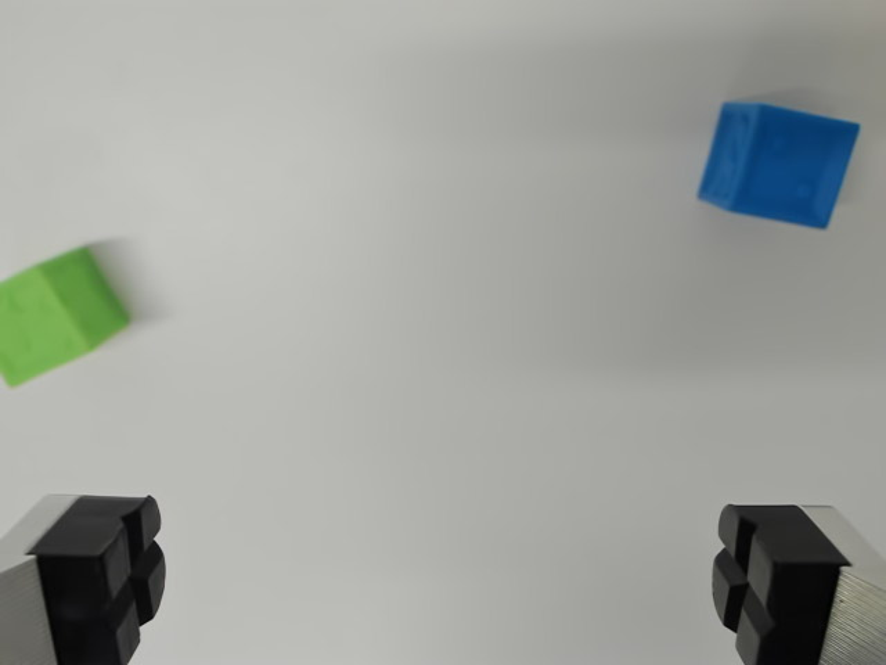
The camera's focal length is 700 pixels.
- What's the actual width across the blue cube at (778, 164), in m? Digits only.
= 0.07
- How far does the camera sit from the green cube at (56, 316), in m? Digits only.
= 0.39
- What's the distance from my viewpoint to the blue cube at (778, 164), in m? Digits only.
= 0.36
